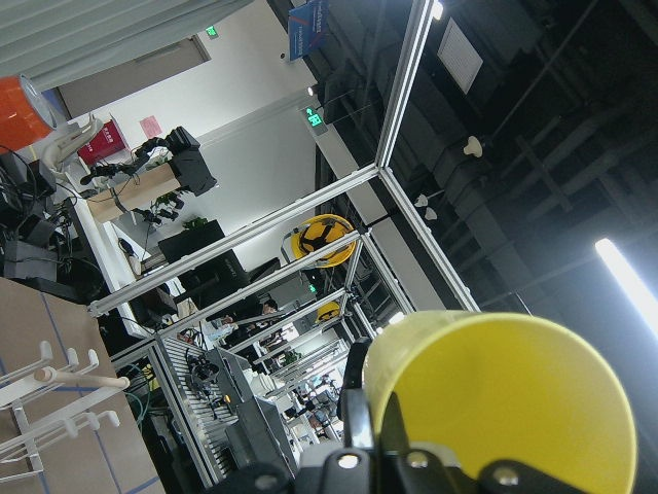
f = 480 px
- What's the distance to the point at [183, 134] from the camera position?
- about 207.8 cm
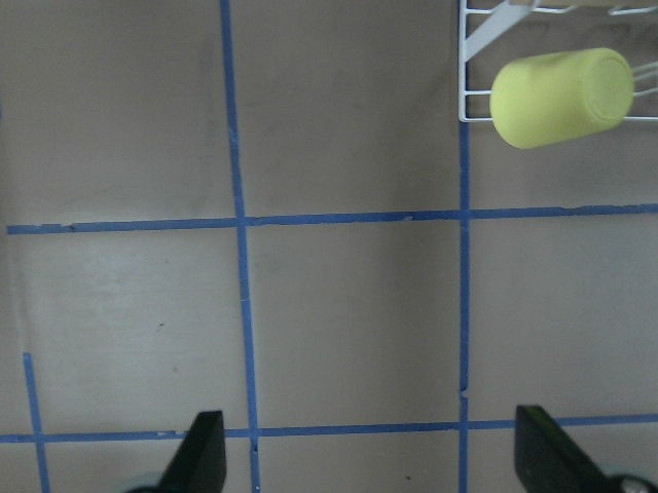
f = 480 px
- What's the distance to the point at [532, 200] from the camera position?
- about 50.7 cm
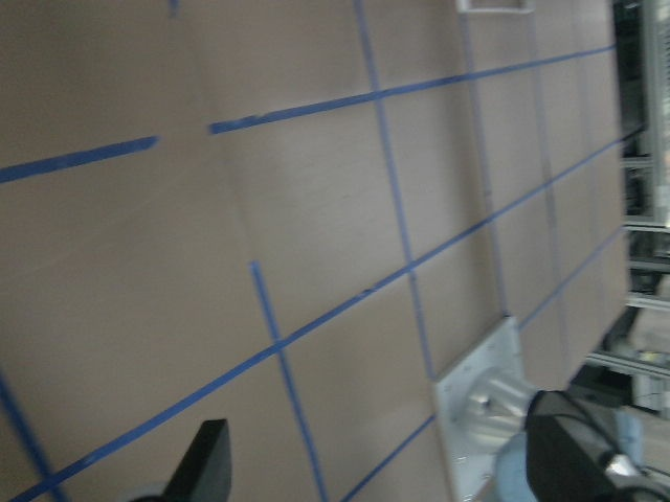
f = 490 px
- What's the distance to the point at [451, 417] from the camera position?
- about 63.3 cm
